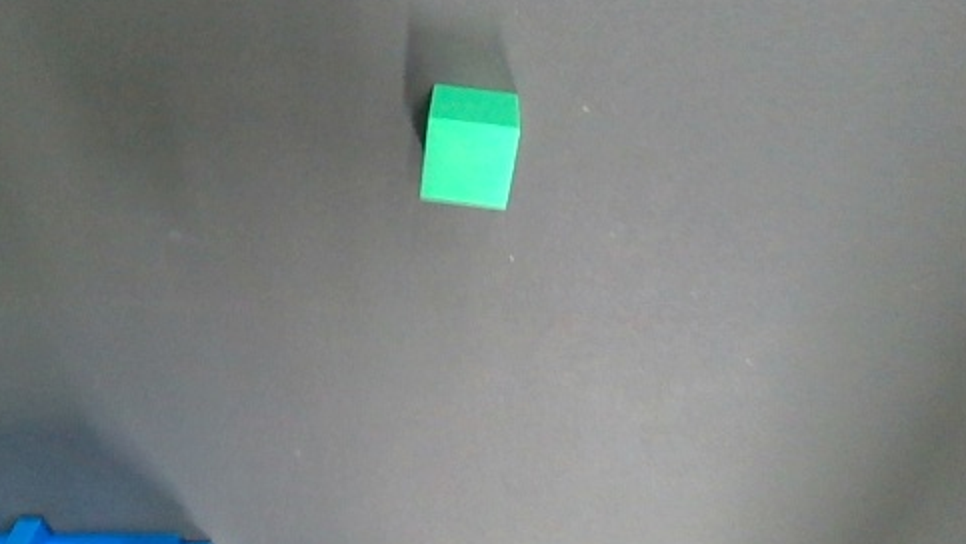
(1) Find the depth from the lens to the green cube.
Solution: 29.3 cm
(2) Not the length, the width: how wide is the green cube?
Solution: 3.4 cm
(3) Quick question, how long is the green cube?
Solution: 4.8 cm
